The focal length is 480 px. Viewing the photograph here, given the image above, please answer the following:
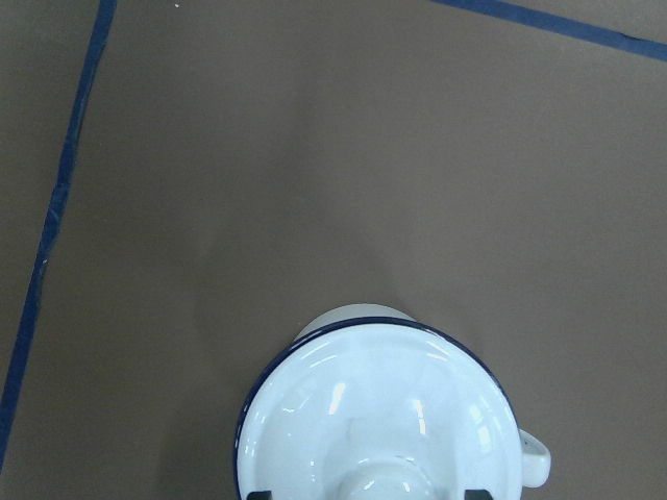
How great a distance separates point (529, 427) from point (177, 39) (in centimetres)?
30.9

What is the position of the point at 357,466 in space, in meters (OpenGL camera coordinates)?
(0.008, -0.074, -0.168)

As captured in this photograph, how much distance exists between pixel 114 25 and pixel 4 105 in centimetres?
8.1

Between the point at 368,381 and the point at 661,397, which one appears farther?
the point at 661,397

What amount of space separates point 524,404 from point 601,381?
0.05 meters

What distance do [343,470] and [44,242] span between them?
0.23 m

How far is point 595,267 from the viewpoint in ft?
0.93

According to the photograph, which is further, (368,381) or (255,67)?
(255,67)

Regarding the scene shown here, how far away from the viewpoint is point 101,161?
28.6 centimetres

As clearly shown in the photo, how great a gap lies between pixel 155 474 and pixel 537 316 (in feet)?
0.80

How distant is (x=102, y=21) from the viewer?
28.5 centimetres

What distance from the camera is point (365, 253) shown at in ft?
0.93

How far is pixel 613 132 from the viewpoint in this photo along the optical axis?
280 mm

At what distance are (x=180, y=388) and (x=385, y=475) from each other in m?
0.16

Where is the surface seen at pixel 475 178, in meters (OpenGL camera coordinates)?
(0.083, 0.043, -0.282)

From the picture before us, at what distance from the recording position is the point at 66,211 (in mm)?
287

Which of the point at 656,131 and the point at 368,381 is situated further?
the point at 656,131

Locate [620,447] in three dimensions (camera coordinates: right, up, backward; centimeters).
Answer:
(16.9, -11.5, -28.3)

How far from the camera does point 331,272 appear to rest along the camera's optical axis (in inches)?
11.21

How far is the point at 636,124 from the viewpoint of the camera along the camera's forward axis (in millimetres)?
280

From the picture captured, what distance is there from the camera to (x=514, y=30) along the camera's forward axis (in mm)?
281
